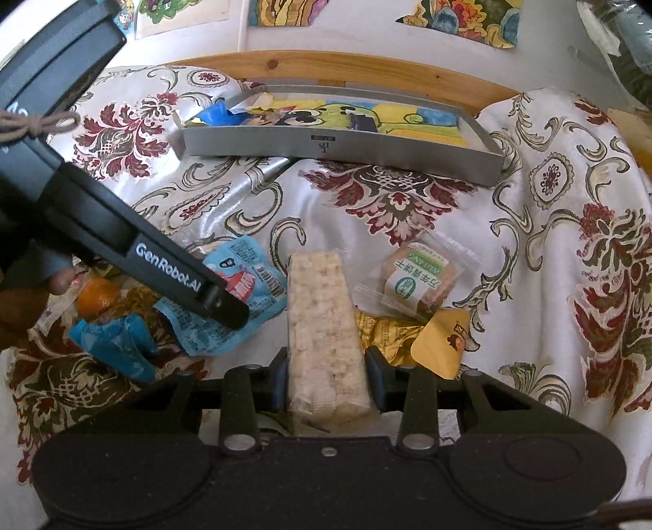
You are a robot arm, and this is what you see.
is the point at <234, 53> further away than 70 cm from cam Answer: No
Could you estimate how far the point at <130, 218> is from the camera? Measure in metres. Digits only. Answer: 0.084
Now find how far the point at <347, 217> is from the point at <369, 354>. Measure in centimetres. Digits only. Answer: 14.8
